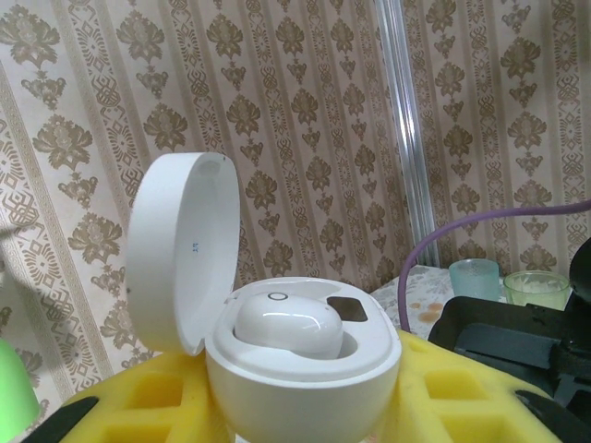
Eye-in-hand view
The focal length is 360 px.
**Question:** Would a block dropped immediately to the image-right of the earbud at pixel (300, 325) crowd the space between the earbud at pixel (300, 325) and the lid at pixel (171, 268)?
**Answer:** no

**Question:** To drag the earbud at pixel (300, 325) away from the lid at pixel (171, 268), should I pull it leftward in the picture?
**Answer:** no

